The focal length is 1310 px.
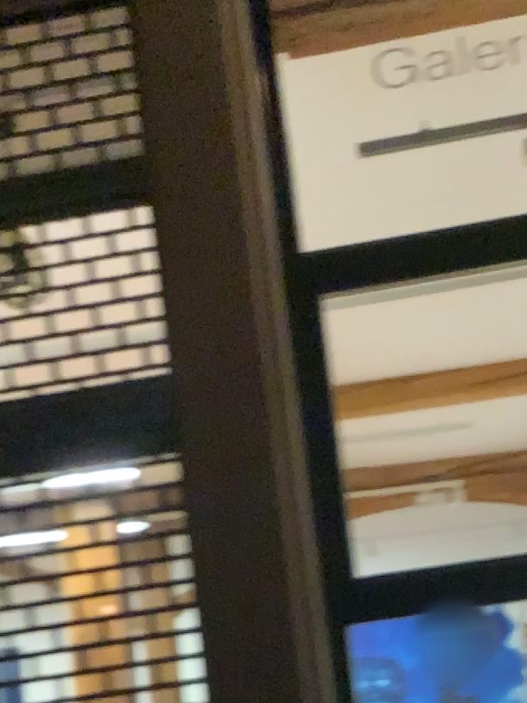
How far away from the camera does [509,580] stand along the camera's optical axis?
120 inches

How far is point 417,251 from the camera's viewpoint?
3.32 meters

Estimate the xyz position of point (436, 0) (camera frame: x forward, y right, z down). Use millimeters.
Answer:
(3849, 495, -993)

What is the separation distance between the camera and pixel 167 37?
11.3 feet

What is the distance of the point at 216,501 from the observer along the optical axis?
3.07 meters

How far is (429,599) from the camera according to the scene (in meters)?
3.07

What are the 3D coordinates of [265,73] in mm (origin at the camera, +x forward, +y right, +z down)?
(3425, 8, -694)

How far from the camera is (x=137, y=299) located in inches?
130

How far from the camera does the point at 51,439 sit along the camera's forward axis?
337cm

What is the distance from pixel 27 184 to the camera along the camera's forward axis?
353 centimetres

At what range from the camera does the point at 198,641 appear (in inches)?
119
